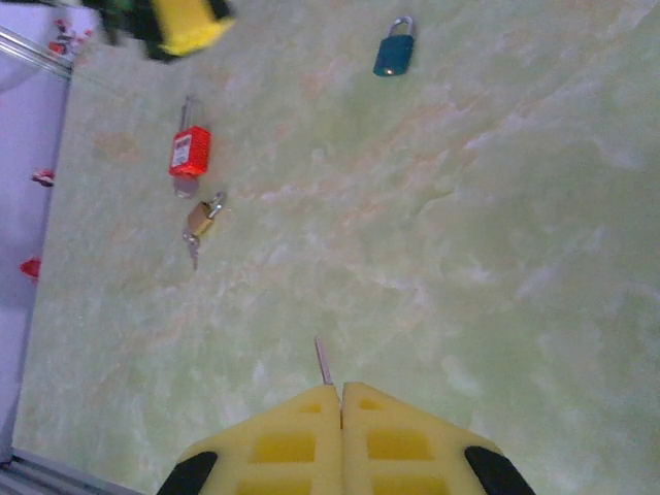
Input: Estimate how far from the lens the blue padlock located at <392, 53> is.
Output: Estimated at 27.8 centimetres.
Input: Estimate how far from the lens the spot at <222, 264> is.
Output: Estimated at 36.5 centimetres.
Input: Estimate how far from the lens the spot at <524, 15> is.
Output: Estimated at 23.6 centimetres.
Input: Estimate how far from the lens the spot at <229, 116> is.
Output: Estimated at 40.4 centimetres.
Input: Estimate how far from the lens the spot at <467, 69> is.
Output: Estimated at 25.2 centimetres.
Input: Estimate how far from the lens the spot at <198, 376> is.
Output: Estimated at 35.6 centimetres.
